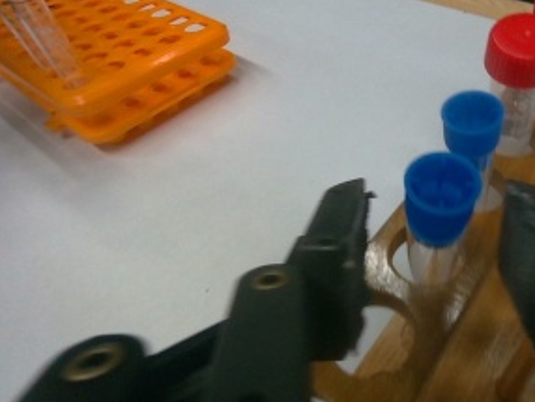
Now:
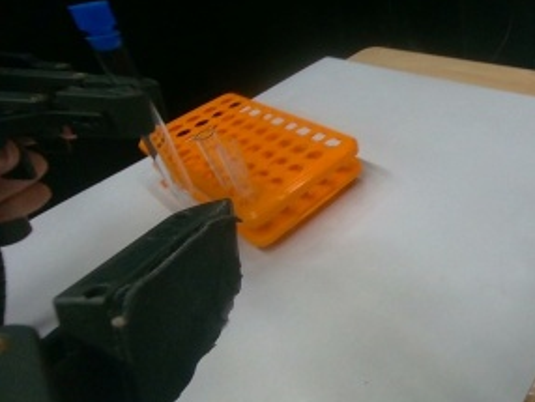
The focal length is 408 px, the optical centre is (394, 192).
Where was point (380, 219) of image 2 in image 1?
[251, 120]
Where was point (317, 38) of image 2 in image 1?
out of view
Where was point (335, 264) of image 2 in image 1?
[191, 166]
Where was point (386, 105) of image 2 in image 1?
[277, 2]
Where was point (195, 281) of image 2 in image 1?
on the gripper
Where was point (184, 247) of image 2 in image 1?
on the gripper
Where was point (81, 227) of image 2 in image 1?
out of view
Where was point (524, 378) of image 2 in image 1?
hidden
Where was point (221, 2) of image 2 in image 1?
out of view
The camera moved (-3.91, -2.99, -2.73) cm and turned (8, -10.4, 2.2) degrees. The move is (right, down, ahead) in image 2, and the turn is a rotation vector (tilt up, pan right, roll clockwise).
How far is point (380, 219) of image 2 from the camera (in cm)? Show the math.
Same point in image 1: (251, 120)
Lens distortion: small
With the camera's turn undone = (251, 120) rotated by (-8, 10.4, -2.2) degrees = (330, 184)
Shift in x = 330 - 380 = -50 px
Pixels from centre = 330 - 394 = -64 px
Depth = (focal length × move right - pixels from centre × move ahead) / shift = (408 × (-3.91) - (-64) × (-2.73)) / (-50) = (-1595.28 - 174.72) / (-50) = -1770 / (-50) = 35.4 cm
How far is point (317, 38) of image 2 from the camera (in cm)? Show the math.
Same point in image 1: out of view, so can't triangulate
Depth by eye ≈ 137.6 cm
